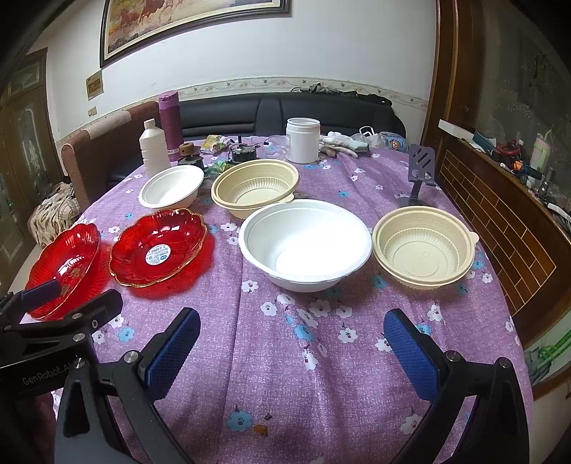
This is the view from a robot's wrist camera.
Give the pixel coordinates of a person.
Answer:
I can't spot any person.
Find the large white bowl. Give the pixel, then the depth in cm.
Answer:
305,244, 30 cm
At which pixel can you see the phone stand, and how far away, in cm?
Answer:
422,175, 36 cm
